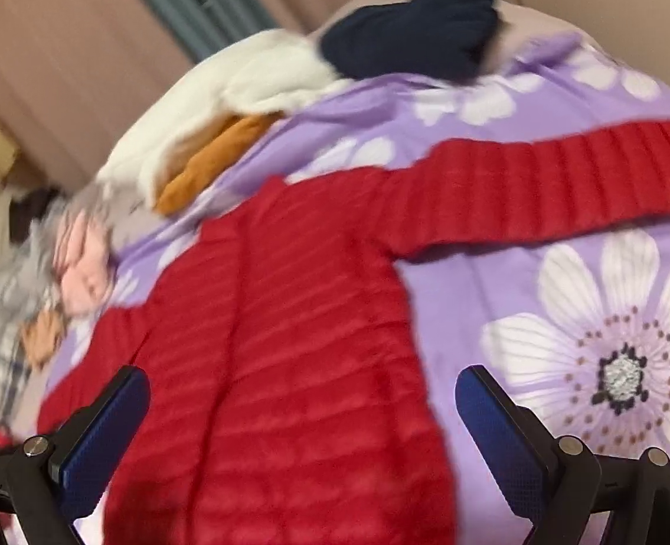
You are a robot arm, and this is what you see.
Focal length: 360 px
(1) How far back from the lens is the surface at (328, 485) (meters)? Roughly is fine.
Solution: Approximately 0.22 meters.
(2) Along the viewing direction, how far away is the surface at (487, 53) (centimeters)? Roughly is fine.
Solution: The depth is 45 centimeters.
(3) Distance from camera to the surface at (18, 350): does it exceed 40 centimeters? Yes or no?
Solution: yes
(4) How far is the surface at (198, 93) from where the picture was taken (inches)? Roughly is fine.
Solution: The surface at (198, 93) sits about 24 inches away.
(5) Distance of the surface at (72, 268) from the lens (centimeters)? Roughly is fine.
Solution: It's about 73 centimeters away.
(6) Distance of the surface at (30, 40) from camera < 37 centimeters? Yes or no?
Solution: no
